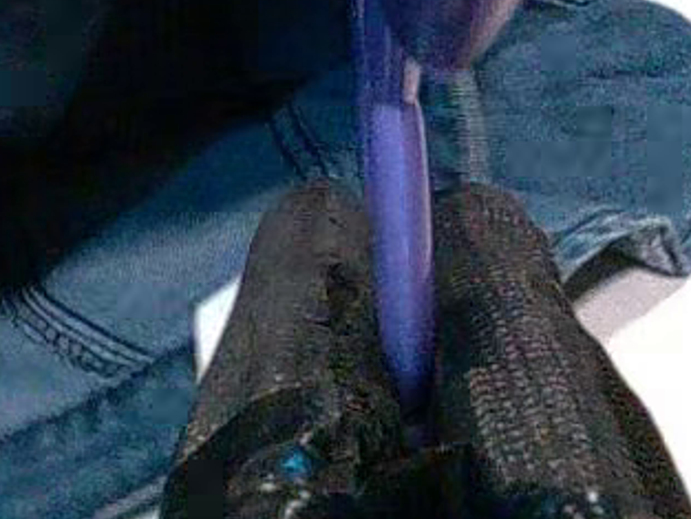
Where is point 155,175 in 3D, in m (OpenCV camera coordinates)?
(-0.058, -0.026, 0.267)

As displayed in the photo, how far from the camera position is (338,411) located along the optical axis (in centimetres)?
6.2

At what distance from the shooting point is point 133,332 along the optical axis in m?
0.235

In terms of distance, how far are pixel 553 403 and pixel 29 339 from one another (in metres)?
0.210

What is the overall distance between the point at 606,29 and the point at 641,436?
24.9 cm

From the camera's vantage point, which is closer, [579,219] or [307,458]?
[307,458]

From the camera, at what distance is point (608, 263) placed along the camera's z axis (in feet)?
0.788

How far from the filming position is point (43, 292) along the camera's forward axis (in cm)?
25.2

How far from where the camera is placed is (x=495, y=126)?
0.274 meters

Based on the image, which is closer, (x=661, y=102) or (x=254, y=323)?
(x=254, y=323)

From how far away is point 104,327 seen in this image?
238mm

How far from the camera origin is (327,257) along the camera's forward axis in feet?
0.246

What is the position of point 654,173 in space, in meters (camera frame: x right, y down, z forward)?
(0.087, -0.025, 0.252)

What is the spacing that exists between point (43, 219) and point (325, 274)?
21.3cm

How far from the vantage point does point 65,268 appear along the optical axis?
25.5 centimetres

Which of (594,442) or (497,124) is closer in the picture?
(594,442)

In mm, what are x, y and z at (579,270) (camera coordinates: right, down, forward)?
(63, 2, 241)

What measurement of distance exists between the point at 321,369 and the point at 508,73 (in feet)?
0.785

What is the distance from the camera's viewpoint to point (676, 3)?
345 millimetres
